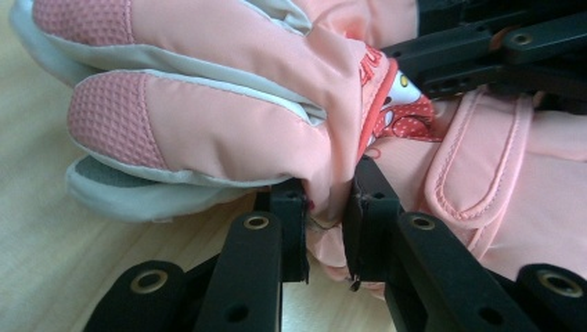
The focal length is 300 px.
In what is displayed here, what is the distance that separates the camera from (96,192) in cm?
7.1

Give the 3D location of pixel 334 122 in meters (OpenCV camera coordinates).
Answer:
(0.010, -0.011, 0.076)

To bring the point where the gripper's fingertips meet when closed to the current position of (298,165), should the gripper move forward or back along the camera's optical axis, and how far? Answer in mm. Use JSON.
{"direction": "back", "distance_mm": 40}

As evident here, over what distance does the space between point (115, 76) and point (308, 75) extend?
4.2 cm

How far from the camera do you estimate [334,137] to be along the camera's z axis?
7.7cm

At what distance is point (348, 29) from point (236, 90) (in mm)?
51

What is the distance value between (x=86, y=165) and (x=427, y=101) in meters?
0.102

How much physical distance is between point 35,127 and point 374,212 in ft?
0.426

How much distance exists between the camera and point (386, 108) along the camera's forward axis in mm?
96

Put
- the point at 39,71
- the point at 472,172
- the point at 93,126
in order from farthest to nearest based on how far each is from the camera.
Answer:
the point at 39,71 → the point at 472,172 → the point at 93,126

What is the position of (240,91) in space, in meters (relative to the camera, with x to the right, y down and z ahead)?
(-0.012, -0.017, 0.069)

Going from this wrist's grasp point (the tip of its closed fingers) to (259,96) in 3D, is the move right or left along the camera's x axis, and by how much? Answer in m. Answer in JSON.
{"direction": "left", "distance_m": 0.017}

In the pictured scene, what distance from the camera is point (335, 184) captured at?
3.20 inches

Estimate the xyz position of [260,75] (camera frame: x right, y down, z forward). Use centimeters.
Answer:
(-0.8, -2.1, 7.0)

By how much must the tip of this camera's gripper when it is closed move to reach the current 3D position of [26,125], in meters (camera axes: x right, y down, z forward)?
(-0.112, -0.023, 0.001)

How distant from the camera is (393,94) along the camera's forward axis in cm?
9.5

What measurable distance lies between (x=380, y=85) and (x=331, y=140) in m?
0.024

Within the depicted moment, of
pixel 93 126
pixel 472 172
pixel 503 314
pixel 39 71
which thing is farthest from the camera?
pixel 39 71

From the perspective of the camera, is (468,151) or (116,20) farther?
(468,151)

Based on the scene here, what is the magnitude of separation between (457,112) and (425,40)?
26 millimetres

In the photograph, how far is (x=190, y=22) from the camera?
2.50 inches

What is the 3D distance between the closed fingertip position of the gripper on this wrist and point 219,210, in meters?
0.046

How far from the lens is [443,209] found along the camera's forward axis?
0.304 ft

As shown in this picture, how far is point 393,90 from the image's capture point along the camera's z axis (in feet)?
0.311

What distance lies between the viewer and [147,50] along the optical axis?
63 mm

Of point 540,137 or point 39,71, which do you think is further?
point 39,71

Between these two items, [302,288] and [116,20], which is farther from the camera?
[302,288]
